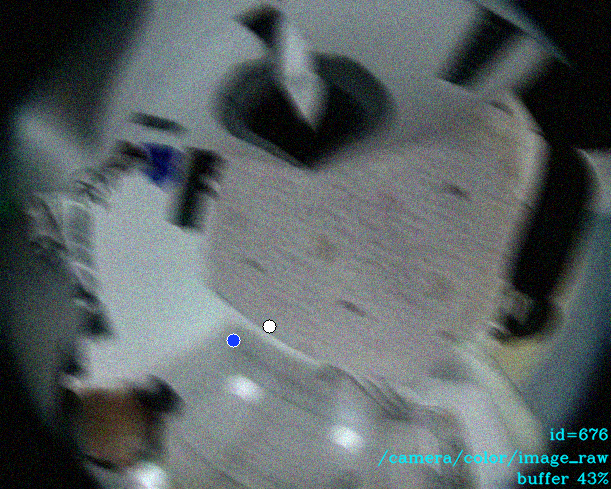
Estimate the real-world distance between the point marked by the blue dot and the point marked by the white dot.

438.1 cm or so.

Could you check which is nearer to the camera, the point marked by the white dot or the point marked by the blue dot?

Going with the point marked by the white dot.

